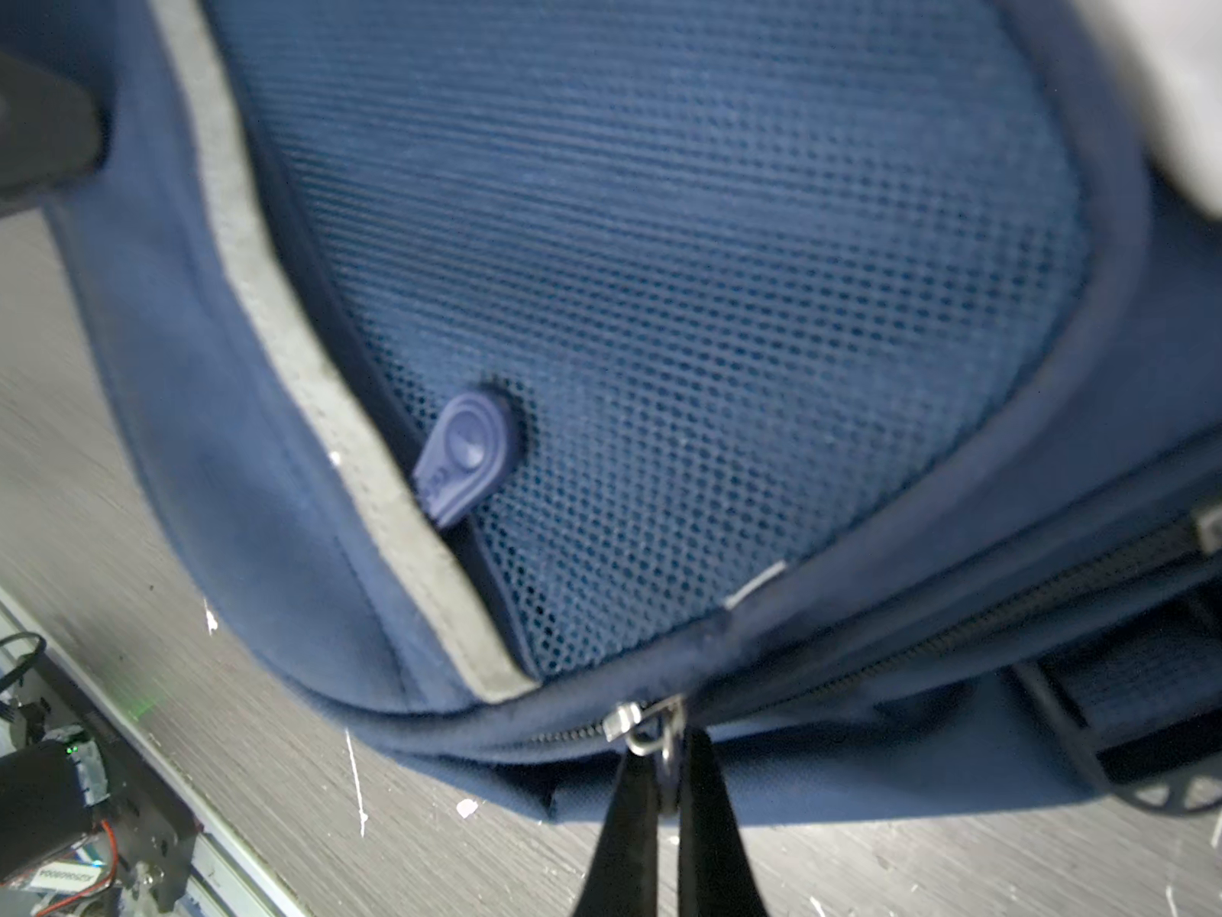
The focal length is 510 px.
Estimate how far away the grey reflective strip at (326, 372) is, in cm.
9.2
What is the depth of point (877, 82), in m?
0.061
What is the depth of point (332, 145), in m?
0.091
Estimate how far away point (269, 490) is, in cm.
9.6
